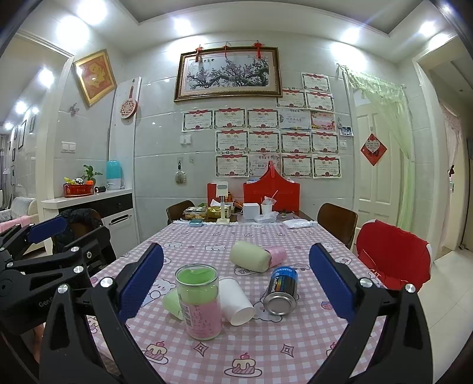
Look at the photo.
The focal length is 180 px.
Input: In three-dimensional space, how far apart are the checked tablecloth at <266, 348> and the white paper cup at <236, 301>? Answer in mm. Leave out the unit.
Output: 108
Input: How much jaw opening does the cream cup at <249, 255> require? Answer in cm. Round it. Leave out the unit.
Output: 7
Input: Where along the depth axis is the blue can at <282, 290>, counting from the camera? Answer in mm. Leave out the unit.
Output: 303
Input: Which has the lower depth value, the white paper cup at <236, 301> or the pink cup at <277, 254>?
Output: white paper cup
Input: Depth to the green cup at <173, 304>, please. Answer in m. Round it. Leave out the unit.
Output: 0.28
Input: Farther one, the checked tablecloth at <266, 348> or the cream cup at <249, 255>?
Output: cream cup
